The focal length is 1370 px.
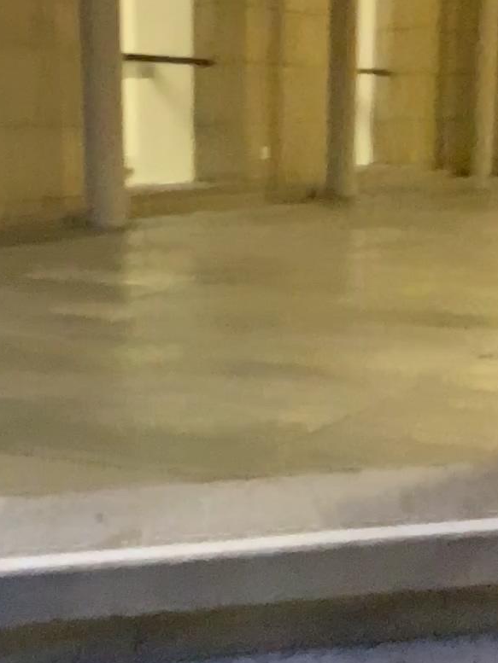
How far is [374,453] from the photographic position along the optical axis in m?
2.16

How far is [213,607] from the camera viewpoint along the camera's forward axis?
5.65 feet

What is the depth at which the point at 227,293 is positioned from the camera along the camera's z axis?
4.05 metres

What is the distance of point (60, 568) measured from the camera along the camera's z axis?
1.65 metres

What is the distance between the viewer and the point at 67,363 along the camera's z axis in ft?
9.69

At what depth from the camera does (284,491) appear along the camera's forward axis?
1934mm
